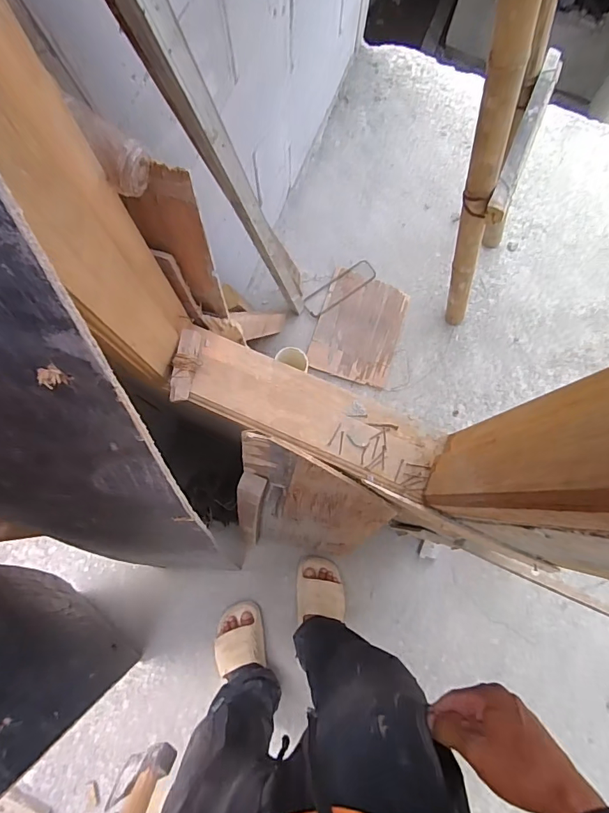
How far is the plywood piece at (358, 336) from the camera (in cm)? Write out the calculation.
Edges: (374, 278), (343, 379)
True size ≈ 33.0 cm
Apparent size = √((374 − 343)² + (379 − 278)²) = 106 px
Focal length ≈ 460 px
Distance = focal length × true size ÷ apparent size = 460 × 33.0 ÷ 106 = 143.2 cm
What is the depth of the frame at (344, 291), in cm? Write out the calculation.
Edges: (306, 311), (372, 266)
True size ≈ 25.5 cm
Apparent size = √((372 − 306)² + (311 − 266)²) = 80 px
Distance = focal length × true size ÷ apparent size = 460 × 25.5 ÷ 80 = 146.6 cm
